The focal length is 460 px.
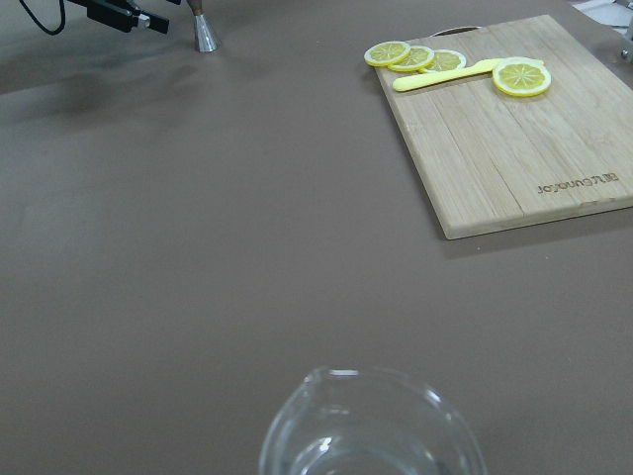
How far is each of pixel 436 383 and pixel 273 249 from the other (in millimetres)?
180

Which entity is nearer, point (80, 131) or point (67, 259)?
point (67, 259)

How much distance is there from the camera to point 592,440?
0.279 m

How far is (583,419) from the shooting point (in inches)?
11.33

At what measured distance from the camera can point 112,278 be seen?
414 mm

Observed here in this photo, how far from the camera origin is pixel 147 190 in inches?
19.32

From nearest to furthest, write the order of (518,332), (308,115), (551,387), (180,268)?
1. (551,387)
2. (518,332)
3. (180,268)
4. (308,115)

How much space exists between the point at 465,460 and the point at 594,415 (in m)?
0.089

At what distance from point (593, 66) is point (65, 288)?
1.946 feet

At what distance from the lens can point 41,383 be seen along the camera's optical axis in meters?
0.352

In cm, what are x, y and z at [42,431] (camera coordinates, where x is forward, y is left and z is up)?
(32.6, 19.7, -14.0)

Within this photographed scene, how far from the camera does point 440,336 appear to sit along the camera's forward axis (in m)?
0.337

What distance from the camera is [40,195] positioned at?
1.663 feet

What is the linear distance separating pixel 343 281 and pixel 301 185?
0.424 ft

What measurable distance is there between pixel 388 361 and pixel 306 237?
14.1 cm

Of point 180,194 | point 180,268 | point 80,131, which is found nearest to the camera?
point 180,268

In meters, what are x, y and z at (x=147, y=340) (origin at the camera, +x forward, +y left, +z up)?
(0.365, 0.136, -0.084)

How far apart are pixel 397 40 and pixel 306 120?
213 millimetres

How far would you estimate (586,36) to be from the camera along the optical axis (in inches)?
22.72

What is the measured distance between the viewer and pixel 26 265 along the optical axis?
0.437 m

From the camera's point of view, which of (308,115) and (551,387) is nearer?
(551,387)

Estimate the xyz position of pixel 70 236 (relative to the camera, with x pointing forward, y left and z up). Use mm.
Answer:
(458, 248, 0)

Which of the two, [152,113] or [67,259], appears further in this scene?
[152,113]
